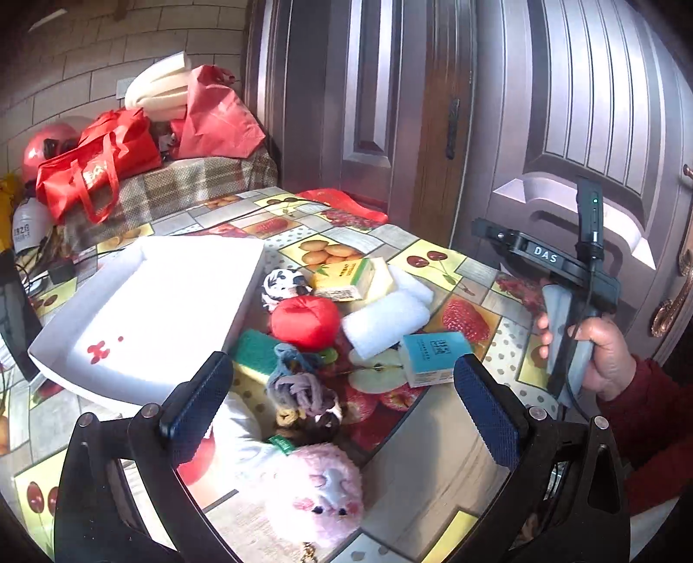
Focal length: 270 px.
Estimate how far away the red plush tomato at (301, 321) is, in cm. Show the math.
Actual size ≈ 7.0 cm
Opposite edges: (270, 314), (340, 330)
Size in the image = √((340 − 270)² + (330 − 314)²) = 72 px
Depth = focal length × actual size ÷ size in the image = 270 × 7.0 ÷ 72 = 26.2 cm
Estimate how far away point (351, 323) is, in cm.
26.9
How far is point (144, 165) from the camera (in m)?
0.554
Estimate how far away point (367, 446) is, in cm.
19.6
